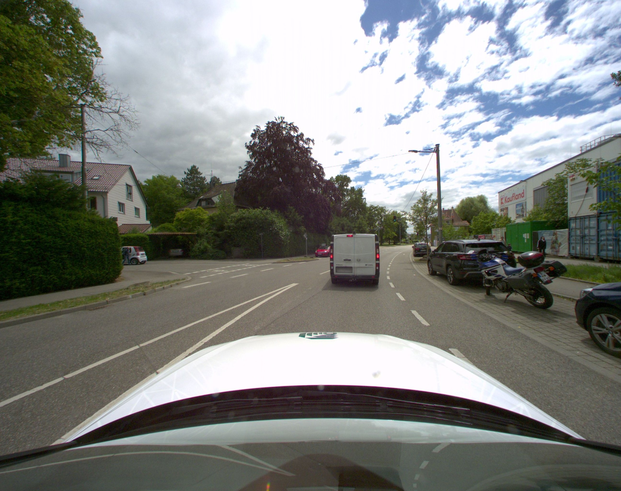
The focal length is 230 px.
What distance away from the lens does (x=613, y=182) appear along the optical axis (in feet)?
19.7

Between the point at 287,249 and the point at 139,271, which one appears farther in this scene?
the point at 287,249

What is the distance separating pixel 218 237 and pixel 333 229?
21840 millimetres

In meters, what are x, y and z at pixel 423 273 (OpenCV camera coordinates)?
(5.52, 1.47, 11.76)

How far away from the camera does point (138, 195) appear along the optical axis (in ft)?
107

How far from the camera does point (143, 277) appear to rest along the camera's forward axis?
12763 mm

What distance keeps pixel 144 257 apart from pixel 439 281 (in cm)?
2276

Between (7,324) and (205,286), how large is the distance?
501 centimetres

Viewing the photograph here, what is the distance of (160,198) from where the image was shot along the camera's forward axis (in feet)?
158

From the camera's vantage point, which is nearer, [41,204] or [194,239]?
[41,204]

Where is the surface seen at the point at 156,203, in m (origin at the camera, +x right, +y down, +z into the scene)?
(-33.63, -8.50, 49.19)

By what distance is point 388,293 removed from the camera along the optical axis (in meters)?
7.28

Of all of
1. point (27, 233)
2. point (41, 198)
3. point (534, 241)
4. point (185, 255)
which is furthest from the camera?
point (185, 255)

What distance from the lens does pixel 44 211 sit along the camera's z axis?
8.88 metres

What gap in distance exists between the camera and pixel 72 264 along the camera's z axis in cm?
938

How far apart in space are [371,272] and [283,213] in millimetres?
26704

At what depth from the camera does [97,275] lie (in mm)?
10073

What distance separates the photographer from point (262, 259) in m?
25.1

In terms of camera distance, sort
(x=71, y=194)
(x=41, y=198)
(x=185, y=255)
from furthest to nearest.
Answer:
1. (x=185, y=255)
2. (x=71, y=194)
3. (x=41, y=198)

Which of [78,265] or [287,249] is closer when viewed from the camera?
[78,265]

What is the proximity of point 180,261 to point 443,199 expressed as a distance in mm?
24564

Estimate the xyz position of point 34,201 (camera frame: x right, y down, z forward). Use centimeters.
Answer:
(-1077, -164, 894)

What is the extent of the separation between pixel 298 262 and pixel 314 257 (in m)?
8.36
